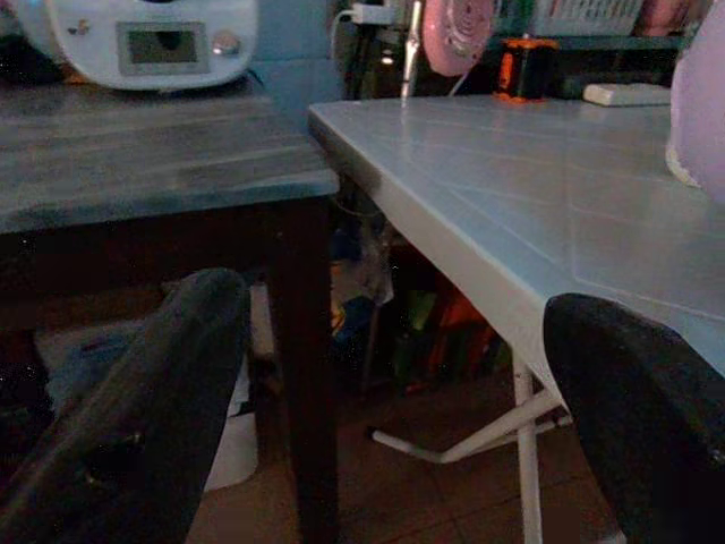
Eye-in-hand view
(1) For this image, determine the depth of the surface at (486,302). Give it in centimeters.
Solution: 27.6
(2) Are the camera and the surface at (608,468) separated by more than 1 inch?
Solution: yes
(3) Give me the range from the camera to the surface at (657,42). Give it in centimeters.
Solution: 80.8
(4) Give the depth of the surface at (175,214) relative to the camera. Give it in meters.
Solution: 0.366
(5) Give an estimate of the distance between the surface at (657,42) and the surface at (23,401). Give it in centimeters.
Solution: 141.5
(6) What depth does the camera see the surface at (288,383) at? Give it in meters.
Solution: 0.518
